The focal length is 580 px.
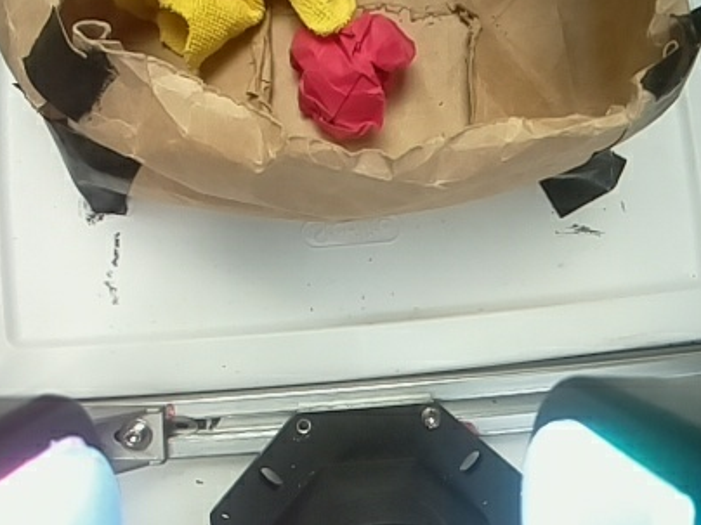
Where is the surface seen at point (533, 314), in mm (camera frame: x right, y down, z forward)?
(91, 26, 294)

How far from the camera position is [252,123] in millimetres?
161

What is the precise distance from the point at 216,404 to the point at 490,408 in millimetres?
136

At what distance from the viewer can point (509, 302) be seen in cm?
29.5

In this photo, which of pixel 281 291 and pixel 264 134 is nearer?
pixel 264 134

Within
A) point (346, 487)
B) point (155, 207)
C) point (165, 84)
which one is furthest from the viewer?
point (155, 207)

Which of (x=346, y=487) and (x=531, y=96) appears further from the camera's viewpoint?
(x=531, y=96)

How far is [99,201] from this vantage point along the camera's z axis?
277 millimetres

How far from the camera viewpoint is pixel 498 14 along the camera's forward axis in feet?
0.973

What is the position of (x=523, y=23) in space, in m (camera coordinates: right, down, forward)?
(0.091, -0.125, 0.298)

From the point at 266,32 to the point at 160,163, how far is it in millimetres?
135

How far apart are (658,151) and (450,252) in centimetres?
12.3

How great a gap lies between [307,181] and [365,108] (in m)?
0.106

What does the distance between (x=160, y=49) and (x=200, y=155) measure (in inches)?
5.95

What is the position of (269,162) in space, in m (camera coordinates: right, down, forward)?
(-0.023, -0.029, 0.163)

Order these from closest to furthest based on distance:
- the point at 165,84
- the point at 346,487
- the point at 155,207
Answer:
the point at 165,84 < the point at 346,487 < the point at 155,207

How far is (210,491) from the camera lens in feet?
0.934

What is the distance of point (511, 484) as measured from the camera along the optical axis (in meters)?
0.275

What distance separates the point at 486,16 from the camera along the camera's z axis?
0.295m

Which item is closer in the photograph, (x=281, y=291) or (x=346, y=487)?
(x=346, y=487)

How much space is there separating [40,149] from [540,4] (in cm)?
27.4

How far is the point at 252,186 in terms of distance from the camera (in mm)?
175

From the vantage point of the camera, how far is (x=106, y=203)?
0.913 feet
